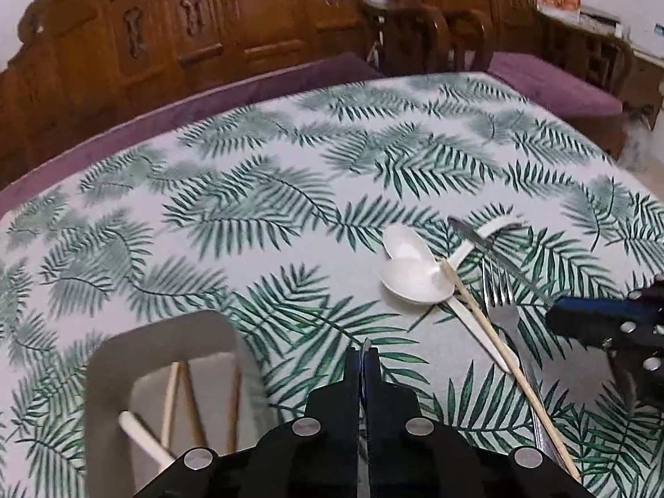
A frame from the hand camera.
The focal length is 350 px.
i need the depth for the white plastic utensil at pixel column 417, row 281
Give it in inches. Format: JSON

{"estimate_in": 11}

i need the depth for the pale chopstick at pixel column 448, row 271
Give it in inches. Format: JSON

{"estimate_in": 11}

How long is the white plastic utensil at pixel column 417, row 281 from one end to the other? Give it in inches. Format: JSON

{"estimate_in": 2}

